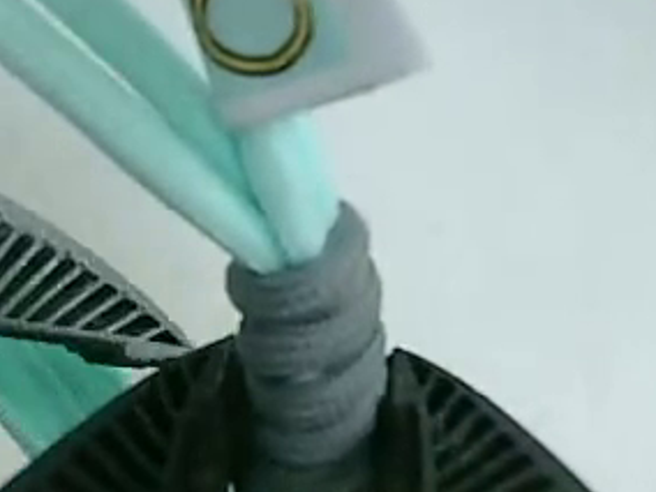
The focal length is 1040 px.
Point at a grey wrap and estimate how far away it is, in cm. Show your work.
Pixel: (312, 349)
Endpoints: (244, 373), (385, 367)
Size in pixels = √((385 − 244)² + (373 − 367)²) = 141 px
Physical size ≈ 1.7 cm
Distance = focal length × physical size / size in pixels = 1040 × 1.7 / 141 = 12.5 cm
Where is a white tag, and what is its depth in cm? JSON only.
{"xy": [299, 19], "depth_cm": 9.5}
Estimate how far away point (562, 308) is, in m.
0.433
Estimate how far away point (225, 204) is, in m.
0.111
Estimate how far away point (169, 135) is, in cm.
10.8
